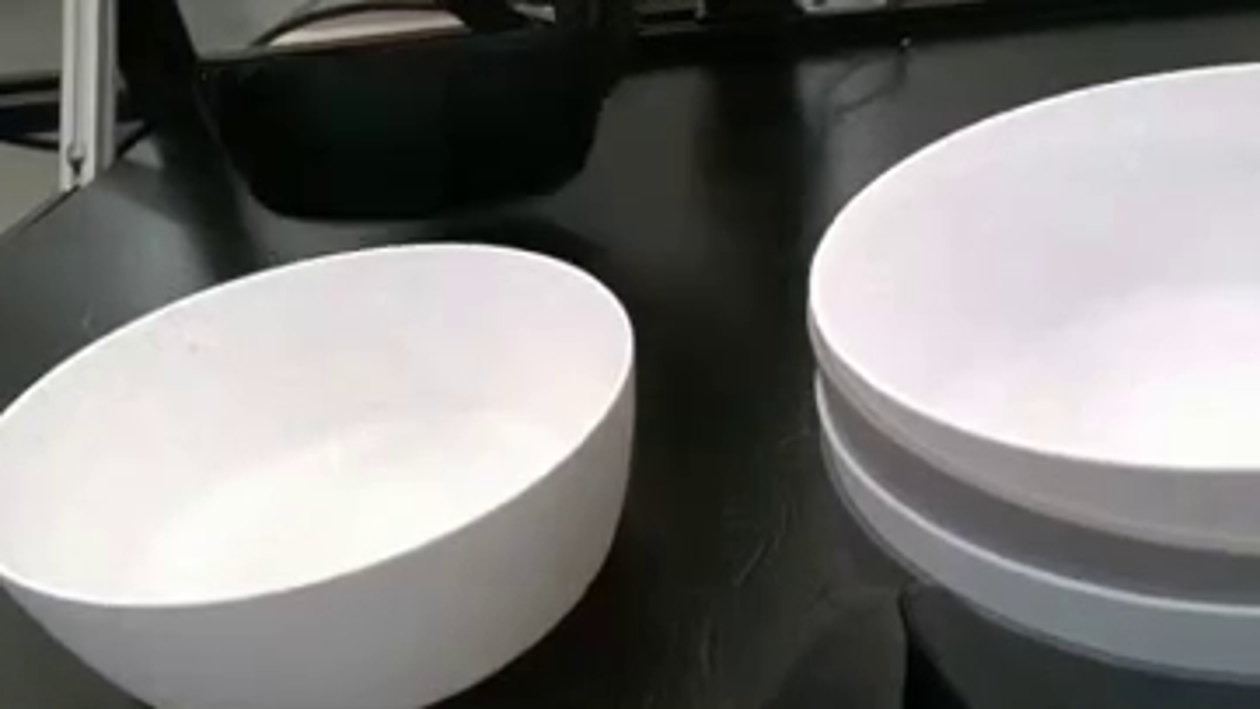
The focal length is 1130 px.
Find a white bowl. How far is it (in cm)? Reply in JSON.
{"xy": [294, 490], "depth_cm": 33.2}
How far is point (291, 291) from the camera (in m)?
0.338
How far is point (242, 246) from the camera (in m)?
0.507
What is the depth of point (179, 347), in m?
0.321
